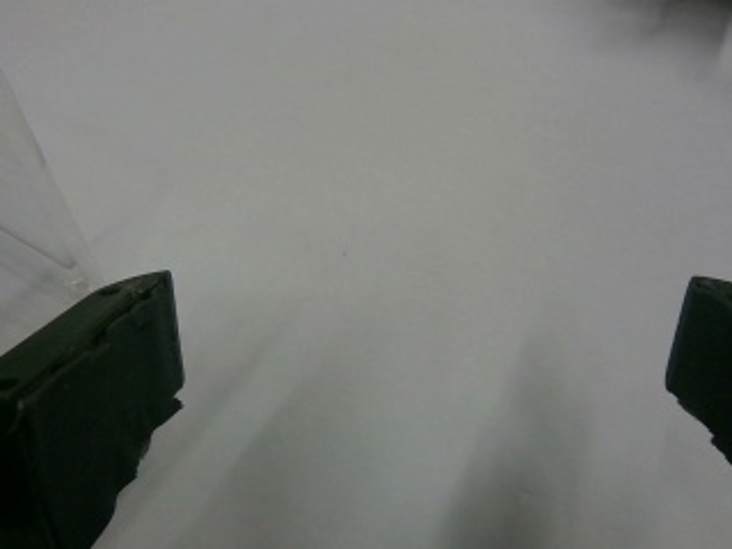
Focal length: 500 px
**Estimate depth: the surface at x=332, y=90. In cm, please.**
21.2 centimetres

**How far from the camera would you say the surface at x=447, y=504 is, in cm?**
11.3 centimetres

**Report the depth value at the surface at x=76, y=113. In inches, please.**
7.2 inches

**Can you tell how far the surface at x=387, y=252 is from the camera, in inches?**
6.2 inches

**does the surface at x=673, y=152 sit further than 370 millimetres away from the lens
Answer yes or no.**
no

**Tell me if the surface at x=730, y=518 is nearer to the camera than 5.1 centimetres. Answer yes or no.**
no

